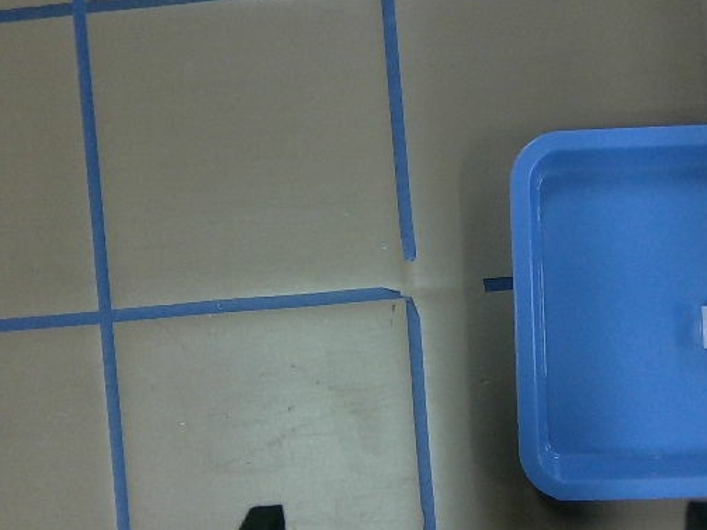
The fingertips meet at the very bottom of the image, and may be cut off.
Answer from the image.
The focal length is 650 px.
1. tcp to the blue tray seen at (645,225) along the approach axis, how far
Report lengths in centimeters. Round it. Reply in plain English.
The approach-axis offset between the TCP and the blue tray seen at (645,225) is 35cm.
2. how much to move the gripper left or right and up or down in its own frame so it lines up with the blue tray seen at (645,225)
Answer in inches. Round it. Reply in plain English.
The in-plane displacement from the gripper axis to the blue tray seen at (645,225) amounts to 6in right and 2in up.
